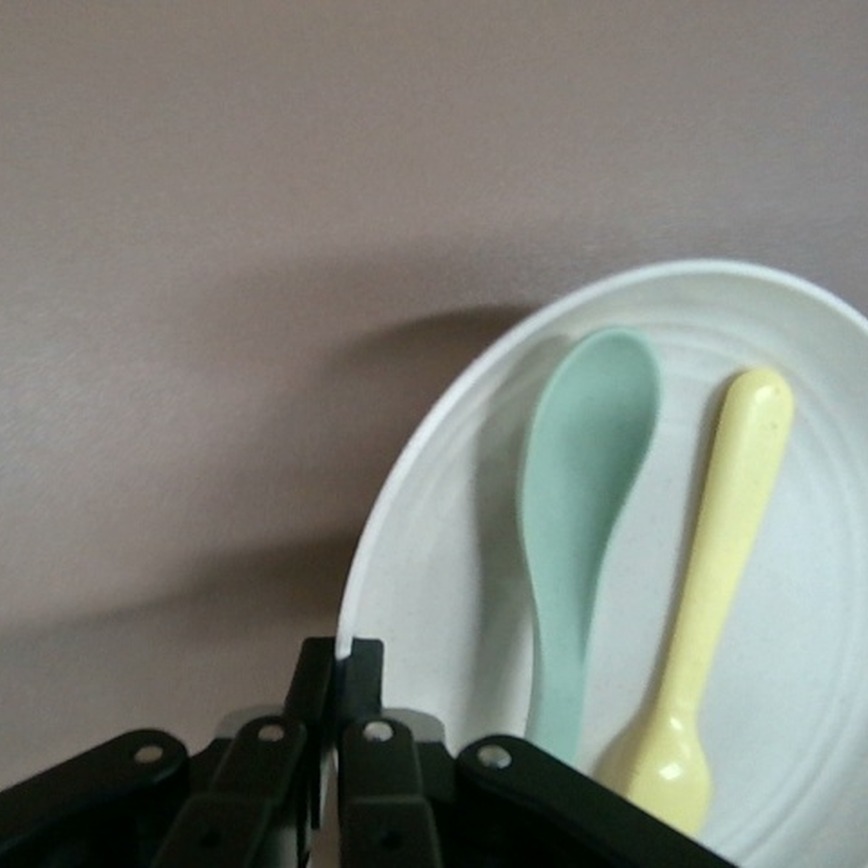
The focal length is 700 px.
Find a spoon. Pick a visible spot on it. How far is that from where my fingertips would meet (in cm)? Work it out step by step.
Where the fingertips would meet: pixel (341, 706), depth: about 16.4 cm
Spoon: pixel (599, 405), depth: about 19.5 cm
Ahead = object depth - fingertip depth = 19.5 - 16.4 = 3.1 cm
Right of the fingertips: about 7.0 cm
Down from the fingertips: about -7.2 cm
Straight-line distance = sqrt(ahead^2 + right^2 + down^2) = sqrt(3.1^2 + 7.0^2 + (-7.2)^2) = 10.5 cm
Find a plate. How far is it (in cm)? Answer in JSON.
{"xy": [832, 686], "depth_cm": 23.5}
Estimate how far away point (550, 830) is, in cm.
9.5
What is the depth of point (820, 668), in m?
0.235
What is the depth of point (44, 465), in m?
0.198
